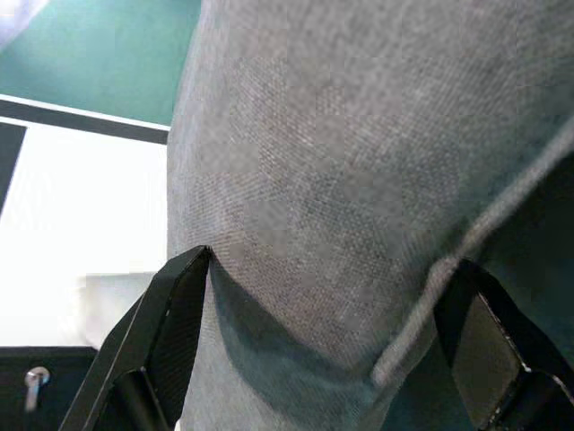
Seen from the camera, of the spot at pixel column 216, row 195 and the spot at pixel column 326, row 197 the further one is the spot at pixel column 216, row 195.
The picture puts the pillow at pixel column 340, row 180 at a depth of 7.2 centimetres.
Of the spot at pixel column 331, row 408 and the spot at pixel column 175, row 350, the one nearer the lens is the spot at pixel column 175, row 350.
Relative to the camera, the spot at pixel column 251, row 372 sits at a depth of 11.0 centimetres.
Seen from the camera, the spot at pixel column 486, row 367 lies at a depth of 7.7 centimetres.
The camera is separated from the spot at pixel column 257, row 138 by 8.5 centimetres.
